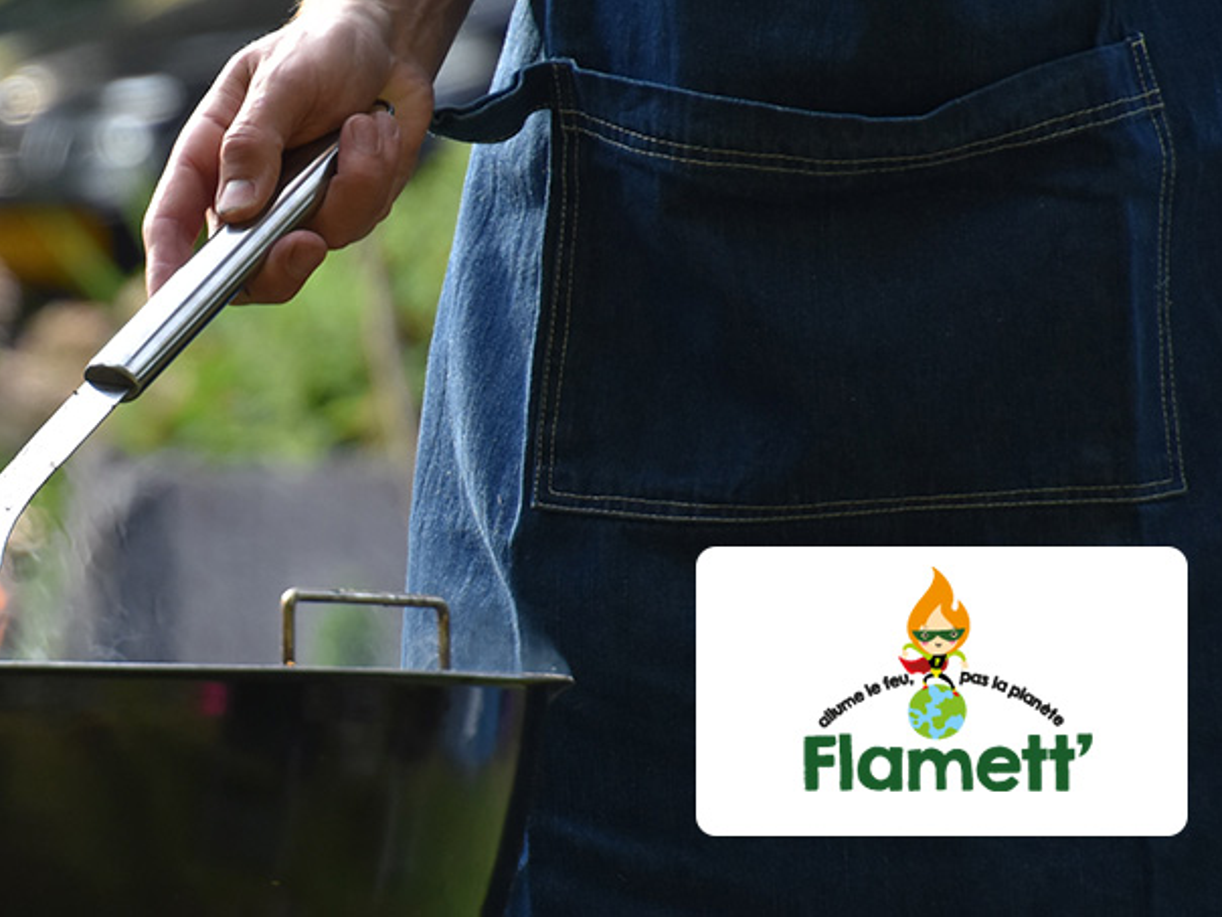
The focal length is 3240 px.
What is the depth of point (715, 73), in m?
1.48
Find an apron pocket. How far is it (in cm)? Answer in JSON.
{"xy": [858, 300], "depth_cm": 145.5}
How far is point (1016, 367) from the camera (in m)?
1.45
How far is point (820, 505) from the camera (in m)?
1.47
